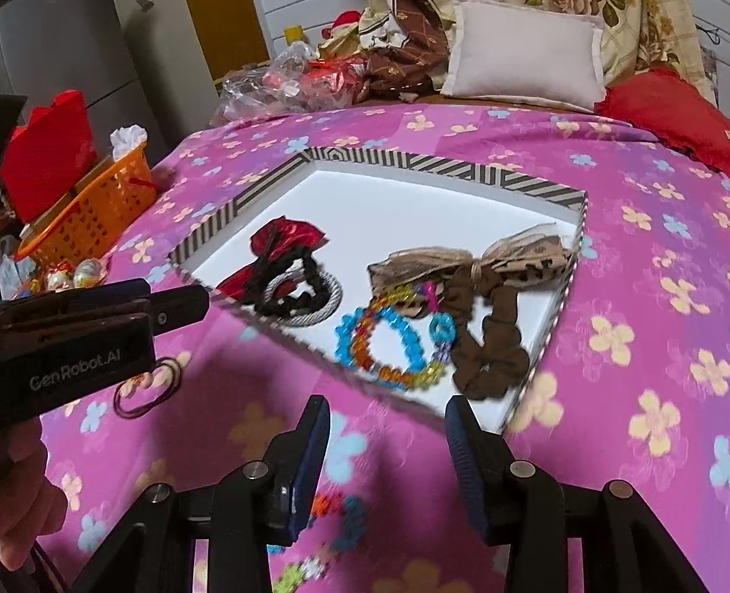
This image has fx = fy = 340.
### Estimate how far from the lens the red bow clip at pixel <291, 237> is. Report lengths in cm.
29.5cm

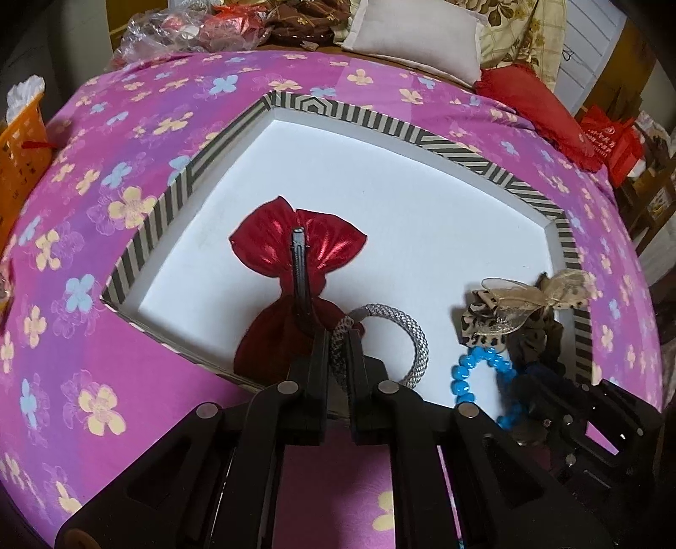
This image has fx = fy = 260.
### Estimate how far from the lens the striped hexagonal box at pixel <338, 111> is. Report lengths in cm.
20.3cm

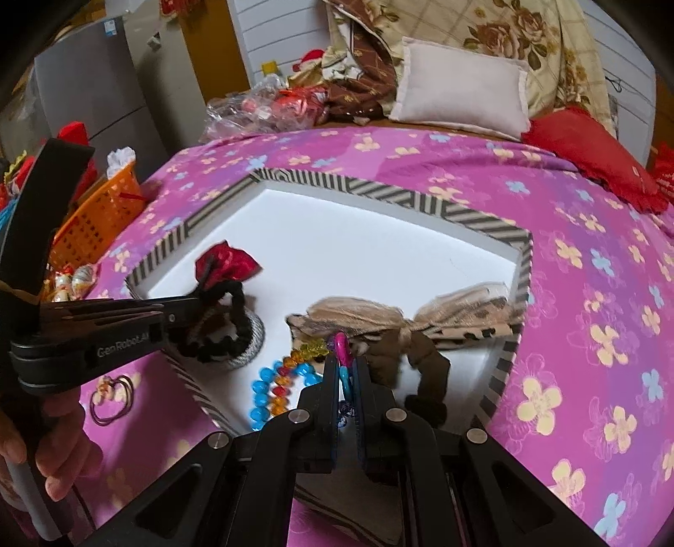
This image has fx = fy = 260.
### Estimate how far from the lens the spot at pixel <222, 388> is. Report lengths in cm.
16.4cm

